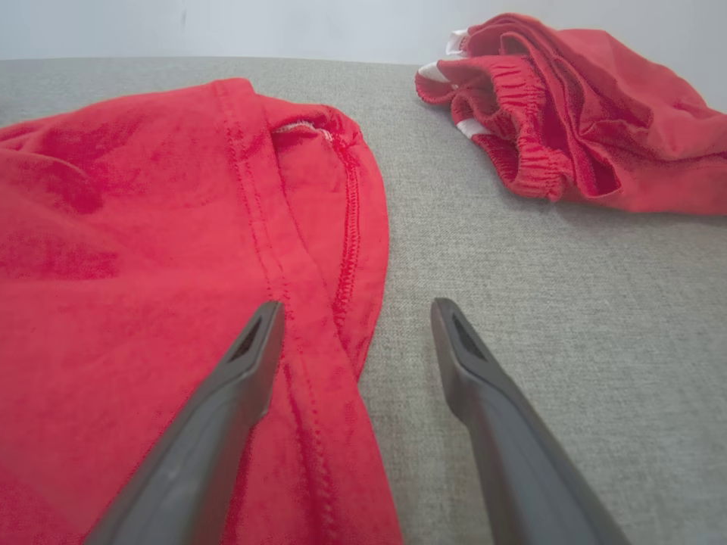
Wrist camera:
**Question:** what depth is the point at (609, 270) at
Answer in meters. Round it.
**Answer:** 0.15 m

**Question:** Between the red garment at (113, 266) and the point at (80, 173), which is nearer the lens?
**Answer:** the red garment at (113, 266)

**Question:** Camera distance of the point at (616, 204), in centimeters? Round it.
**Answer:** 15 cm

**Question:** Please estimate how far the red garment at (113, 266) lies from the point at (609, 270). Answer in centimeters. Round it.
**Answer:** 19 cm

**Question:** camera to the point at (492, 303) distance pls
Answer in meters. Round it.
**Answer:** 0.13 m

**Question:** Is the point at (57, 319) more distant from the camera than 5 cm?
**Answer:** yes

